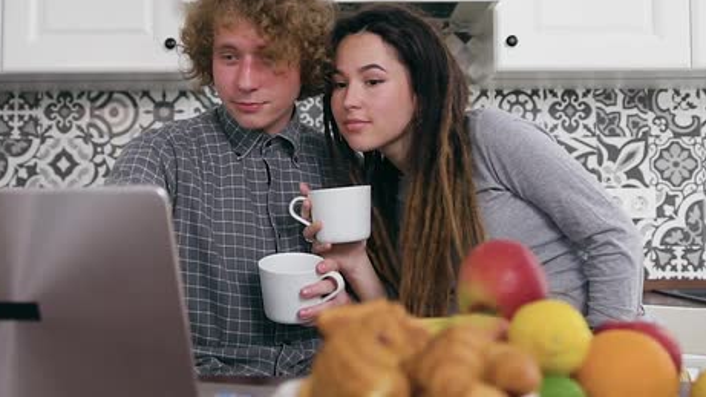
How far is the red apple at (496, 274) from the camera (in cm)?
47.7
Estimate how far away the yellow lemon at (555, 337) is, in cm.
43.0
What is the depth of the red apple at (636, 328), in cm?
47.2
